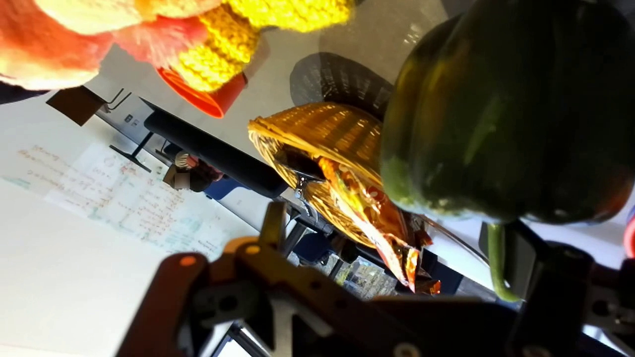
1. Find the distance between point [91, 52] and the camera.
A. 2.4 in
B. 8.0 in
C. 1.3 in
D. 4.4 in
B
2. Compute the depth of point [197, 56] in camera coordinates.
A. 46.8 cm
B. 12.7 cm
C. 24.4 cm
C
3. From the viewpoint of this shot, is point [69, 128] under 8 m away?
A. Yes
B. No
A
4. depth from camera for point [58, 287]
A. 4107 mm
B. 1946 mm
A
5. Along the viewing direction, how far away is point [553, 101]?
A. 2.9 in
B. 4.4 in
B
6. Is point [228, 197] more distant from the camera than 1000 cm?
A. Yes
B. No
B
